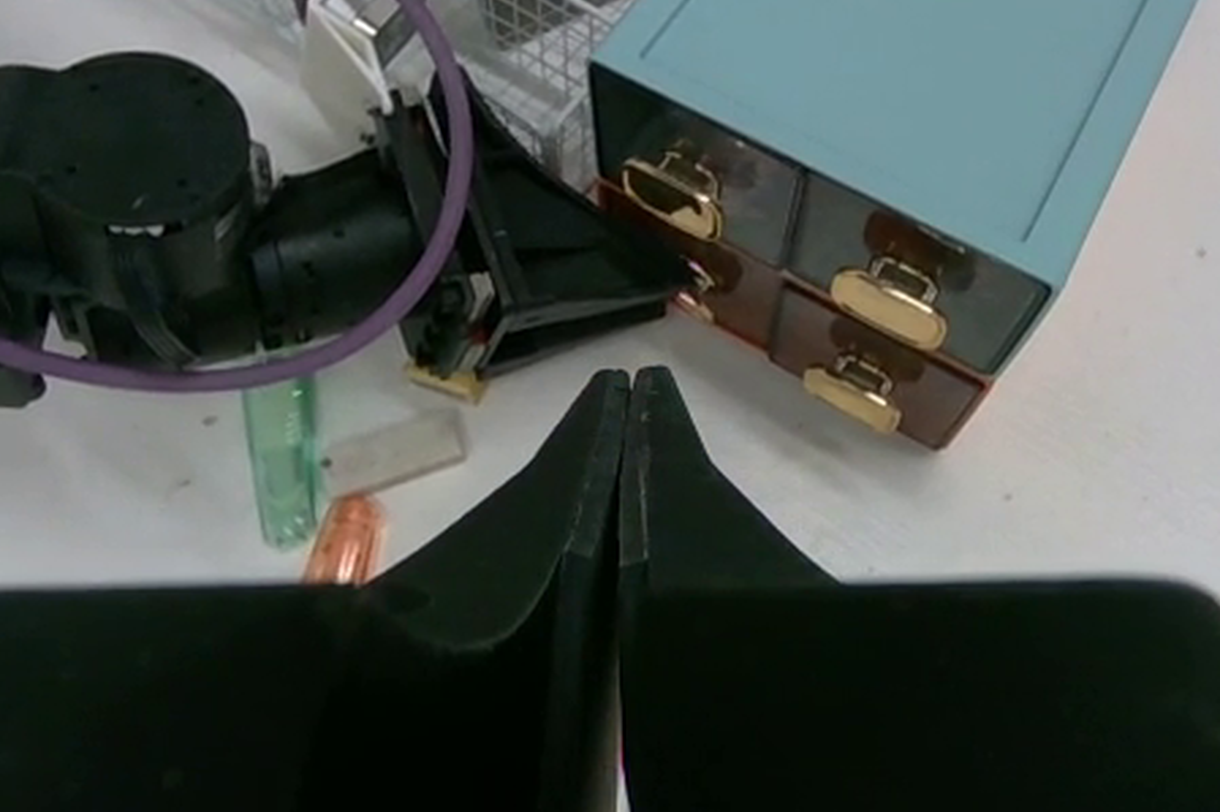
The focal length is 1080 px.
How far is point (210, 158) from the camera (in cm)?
28.6
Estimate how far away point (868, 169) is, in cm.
32.6
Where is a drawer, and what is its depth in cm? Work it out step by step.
Location: (846, 362)
Edge pixels: (776, 327), (962, 423)
Apparent size = sqrt((962 - 776)^2 + (423 - 327)^2) = 209 px
Actual size ≈ 7.8 cm
Distance = focal length * actual size / apparent size = 1080 * 7.8 / 209 = 40.3 cm
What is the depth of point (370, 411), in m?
0.439
